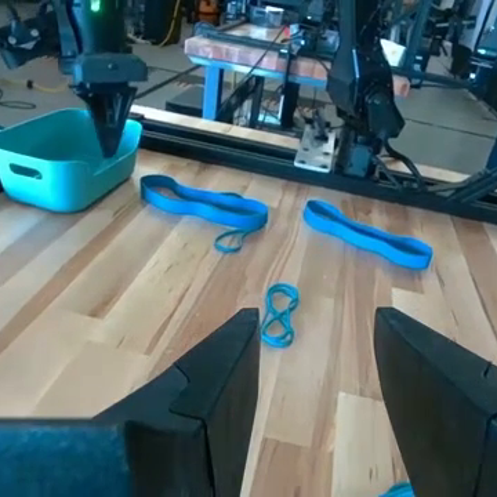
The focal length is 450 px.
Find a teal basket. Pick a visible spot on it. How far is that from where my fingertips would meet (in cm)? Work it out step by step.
Where the fingertips would meet: pixel (323, 330), depth ≈ 11.0 cm
Teal basket: pixel (55, 173), depth ≈ 40.8 cm
Forward = object depth − fingertip depth = 40.8 − 11.0 = 29.8 cm
Right of the fingertips ≈ -21.7 cm
Down from the fingertips ≈ -9.2 cm
Total distance = √(forward² + right² + down²) = √(29.8² + (-21.7)² + (-9.2)²) = 38.0 cm
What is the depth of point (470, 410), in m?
0.064
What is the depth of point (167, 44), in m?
5.129
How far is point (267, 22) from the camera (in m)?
2.180
